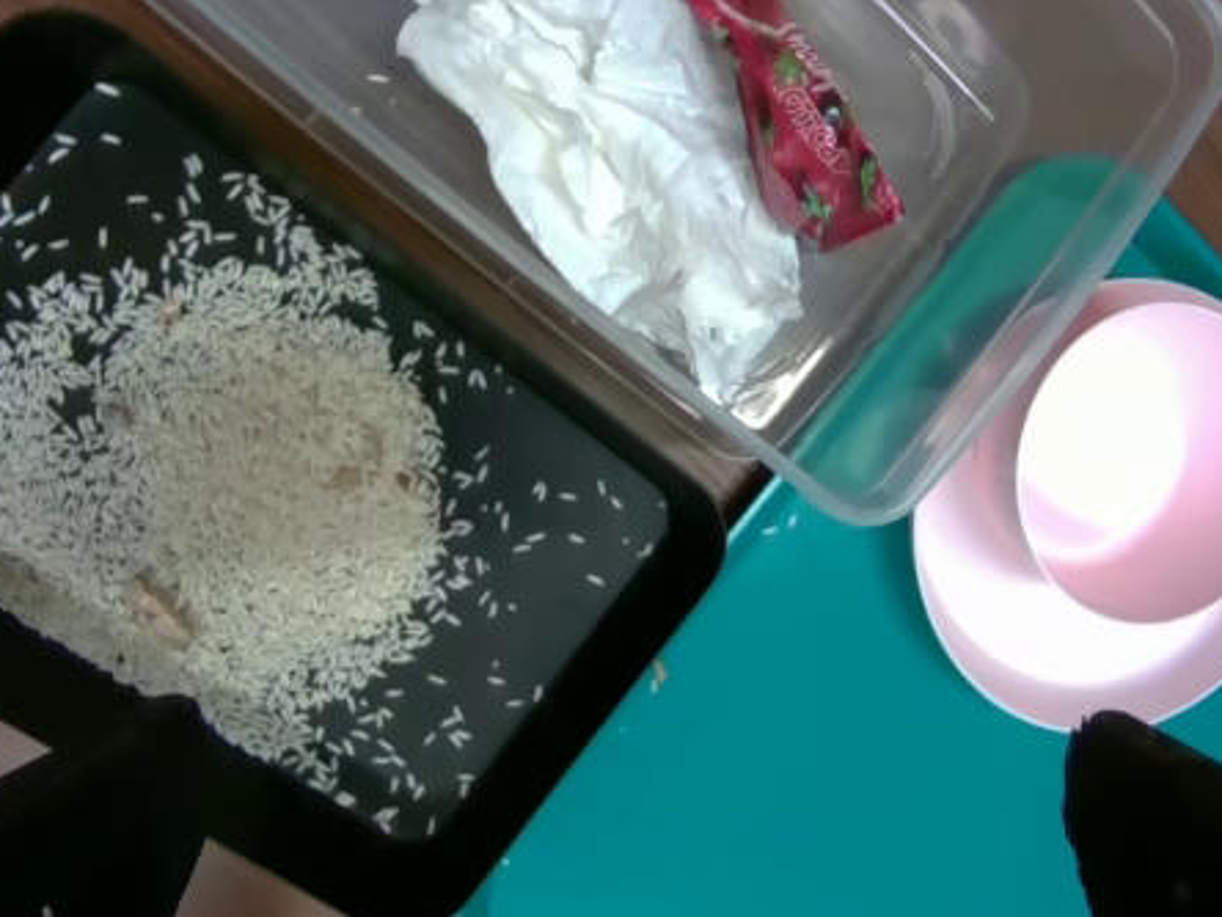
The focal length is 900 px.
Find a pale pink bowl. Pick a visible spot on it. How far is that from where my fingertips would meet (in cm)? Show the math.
Where the fingertips would meet: pixel (636, 746), depth: about 9.5 cm
Pale pink bowl: pixel (1157, 430), depth: about 37.7 cm
Forward = object depth - fingertip depth = 37.7 - 9.5 = 28.2 cm
Right of the fingertips: about 21.8 cm
Down from the fingertips: about -3.3 cm
Straight-line distance = sqrt(forward^2 + right^2 + down^2) = sqrt(28.2^2 + 21.8^2 + (-3.3)^2) = 35.8 cm
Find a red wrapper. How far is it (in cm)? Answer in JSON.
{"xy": [827, 191], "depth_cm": 28.9}
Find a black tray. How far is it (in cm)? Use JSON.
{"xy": [405, 877], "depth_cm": 33.0}
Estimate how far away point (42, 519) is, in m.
0.297
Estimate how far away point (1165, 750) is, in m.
0.081
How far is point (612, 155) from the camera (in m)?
0.295
